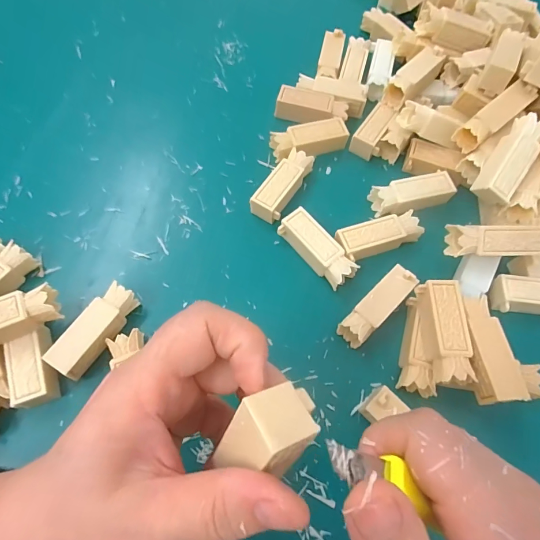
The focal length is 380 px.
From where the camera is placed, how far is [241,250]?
11.14 inches

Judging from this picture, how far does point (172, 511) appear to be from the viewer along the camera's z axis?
117mm

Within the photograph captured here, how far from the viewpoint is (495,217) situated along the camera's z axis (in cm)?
28.2

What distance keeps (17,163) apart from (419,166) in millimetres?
323

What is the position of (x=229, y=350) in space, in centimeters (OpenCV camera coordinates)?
(-1.4, 2.8, 13.3)

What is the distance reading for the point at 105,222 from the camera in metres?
0.288

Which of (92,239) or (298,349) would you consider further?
(92,239)

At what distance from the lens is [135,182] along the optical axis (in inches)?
11.93

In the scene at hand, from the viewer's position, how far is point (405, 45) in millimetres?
327

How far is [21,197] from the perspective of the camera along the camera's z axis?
292mm

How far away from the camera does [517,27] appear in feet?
1.008

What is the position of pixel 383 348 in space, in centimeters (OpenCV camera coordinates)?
(7.7, 5.3, 25.9)

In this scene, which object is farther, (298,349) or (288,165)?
(288,165)

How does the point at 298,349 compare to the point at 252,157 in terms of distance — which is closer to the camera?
the point at 298,349

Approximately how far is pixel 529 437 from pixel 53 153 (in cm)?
40.2

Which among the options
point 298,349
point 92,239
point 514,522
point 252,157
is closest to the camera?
point 514,522

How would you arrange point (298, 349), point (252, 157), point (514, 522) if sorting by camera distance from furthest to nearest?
point (252, 157)
point (298, 349)
point (514, 522)

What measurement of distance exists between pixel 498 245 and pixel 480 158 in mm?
72

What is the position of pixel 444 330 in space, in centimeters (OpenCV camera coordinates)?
(10.3, 3.6, 22.5)

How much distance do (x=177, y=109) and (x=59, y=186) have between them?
0.388 ft

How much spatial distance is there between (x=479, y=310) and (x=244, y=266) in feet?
0.514

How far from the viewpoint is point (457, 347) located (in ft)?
0.726

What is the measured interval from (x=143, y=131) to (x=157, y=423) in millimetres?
270
